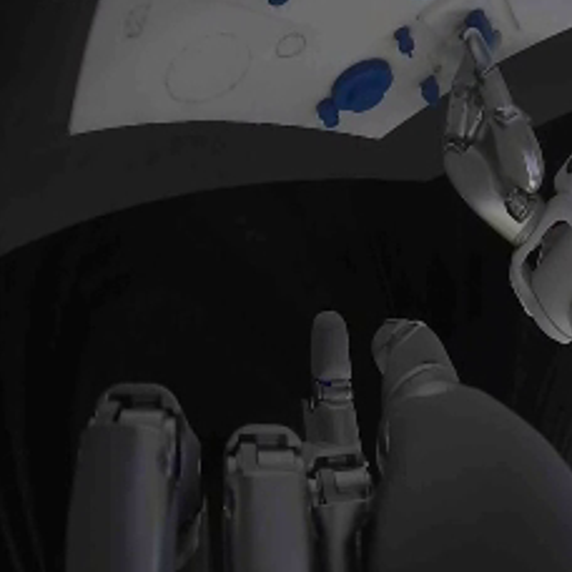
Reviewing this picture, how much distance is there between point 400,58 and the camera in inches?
12.15

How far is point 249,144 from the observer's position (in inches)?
15.05

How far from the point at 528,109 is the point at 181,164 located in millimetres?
567

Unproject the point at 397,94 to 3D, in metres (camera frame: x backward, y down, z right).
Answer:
(-0.374, -0.188, 0.116)

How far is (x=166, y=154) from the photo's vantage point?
32.7cm

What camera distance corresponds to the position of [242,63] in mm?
254

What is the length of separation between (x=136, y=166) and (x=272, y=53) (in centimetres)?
14.7

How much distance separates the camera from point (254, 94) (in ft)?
0.966

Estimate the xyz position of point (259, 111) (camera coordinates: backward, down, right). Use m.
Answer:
(-0.323, -0.133, -0.031)

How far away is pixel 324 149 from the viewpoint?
1.531 ft

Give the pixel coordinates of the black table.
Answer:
[106,289]

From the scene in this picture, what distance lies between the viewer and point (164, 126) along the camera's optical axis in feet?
0.950

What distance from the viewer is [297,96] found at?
1.060 ft
